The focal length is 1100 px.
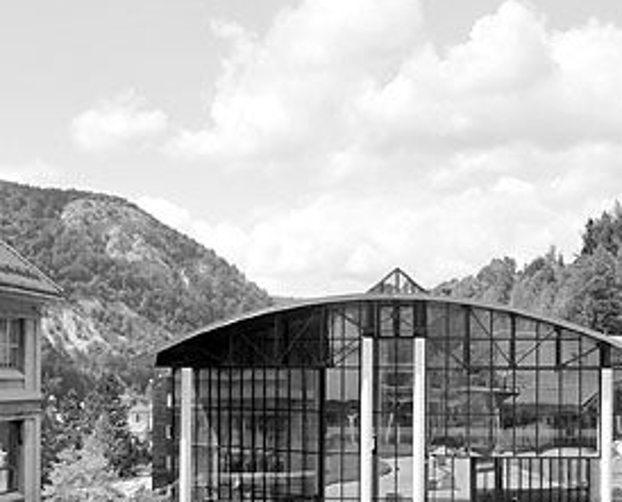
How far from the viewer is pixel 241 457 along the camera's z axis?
41.1m

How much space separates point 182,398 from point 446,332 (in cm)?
1042

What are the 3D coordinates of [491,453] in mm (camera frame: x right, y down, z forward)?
(6413, 7178, 38415)

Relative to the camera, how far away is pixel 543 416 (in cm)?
3849

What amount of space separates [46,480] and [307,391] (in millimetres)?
28467

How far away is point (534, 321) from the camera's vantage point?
38.8 meters

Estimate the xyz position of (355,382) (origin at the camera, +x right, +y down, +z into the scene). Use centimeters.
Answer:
(160, 474, 3947)

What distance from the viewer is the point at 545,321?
3849 cm

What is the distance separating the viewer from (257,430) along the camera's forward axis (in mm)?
40877

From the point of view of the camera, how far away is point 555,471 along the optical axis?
1548 inches

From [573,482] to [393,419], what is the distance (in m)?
7.45

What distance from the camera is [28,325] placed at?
34.4 m

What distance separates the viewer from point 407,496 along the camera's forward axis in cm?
3919

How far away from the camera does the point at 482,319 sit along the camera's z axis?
128 feet

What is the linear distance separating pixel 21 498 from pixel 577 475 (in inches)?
782

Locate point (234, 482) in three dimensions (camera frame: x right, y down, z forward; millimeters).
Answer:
(-2842, 8673, 41084)

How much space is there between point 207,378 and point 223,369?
2.48ft

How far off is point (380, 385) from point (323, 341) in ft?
8.53
